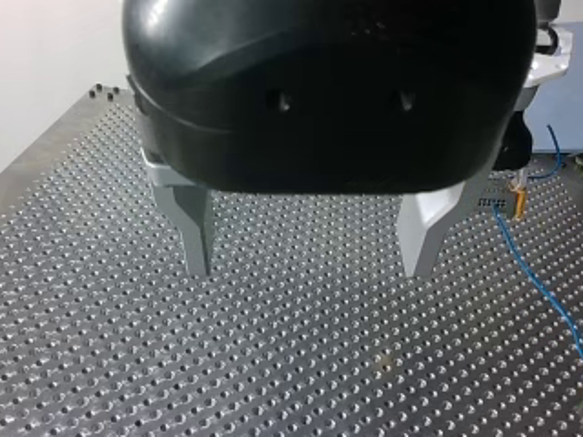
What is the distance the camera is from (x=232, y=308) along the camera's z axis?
1.793 feet

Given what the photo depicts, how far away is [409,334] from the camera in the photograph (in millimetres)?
550

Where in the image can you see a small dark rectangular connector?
[498, 195]

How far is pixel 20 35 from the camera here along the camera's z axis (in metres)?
1.393

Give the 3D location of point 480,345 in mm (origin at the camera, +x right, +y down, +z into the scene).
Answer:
(186, 125, 552)

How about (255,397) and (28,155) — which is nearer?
(255,397)

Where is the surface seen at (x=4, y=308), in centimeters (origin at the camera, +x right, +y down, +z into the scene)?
(-26.8, 8.4, 50.6)

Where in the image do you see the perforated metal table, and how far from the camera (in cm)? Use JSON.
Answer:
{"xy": [40, 319], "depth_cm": 50.2}

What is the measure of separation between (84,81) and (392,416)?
127.1cm

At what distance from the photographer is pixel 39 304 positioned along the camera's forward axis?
1.694ft

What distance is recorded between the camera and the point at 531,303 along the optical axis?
61.5 centimetres

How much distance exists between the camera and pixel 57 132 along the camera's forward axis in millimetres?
796

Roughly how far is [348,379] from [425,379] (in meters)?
0.072

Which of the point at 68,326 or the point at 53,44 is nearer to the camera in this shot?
the point at 68,326

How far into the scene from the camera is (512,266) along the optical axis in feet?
2.188

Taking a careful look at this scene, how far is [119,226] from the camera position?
63.2cm

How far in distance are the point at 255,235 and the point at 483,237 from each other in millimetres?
291

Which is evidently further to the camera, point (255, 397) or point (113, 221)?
point (113, 221)

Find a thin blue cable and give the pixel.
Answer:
[536, 283]

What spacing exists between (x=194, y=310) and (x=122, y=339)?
0.244 feet

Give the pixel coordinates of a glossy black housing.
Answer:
[332,90]
